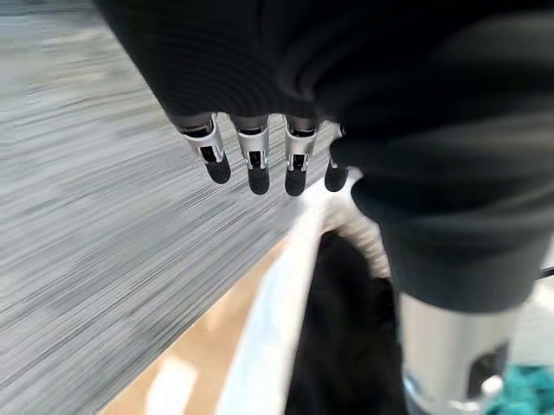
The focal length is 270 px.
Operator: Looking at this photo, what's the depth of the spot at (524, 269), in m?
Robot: Around 0.054 m.
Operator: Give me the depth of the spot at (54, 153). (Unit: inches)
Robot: It's 27.3 in away.
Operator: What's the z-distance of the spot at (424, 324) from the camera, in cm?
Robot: Maybe 7.0 cm.
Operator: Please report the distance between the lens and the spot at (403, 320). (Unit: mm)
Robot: 77 mm from the camera.
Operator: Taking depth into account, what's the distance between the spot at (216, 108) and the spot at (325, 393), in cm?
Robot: Close to 20.1 cm.
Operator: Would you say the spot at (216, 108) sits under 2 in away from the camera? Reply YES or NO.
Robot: NO
